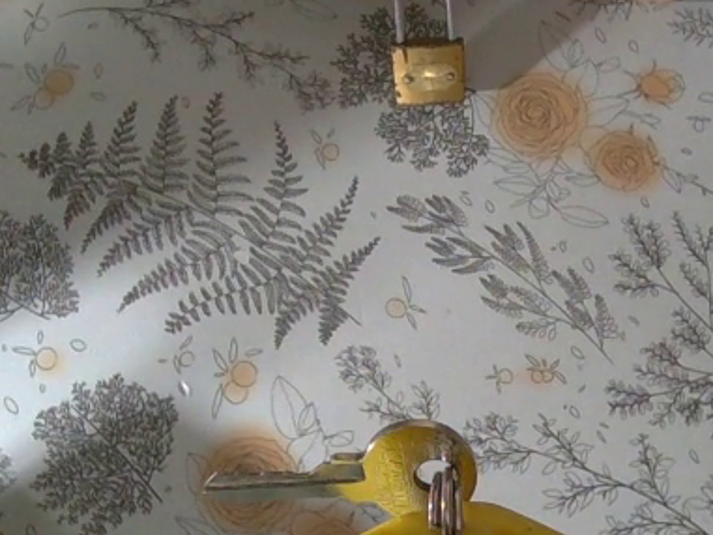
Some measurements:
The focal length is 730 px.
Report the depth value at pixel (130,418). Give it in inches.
12.0 in.
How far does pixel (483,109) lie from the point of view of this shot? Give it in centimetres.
31.4 cm, roughly.
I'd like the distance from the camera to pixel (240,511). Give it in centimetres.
Depth: 29.1 cm.
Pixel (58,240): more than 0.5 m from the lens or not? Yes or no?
No.
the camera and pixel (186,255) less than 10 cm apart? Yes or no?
No.
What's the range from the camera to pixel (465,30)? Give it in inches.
Around 12.7 in.
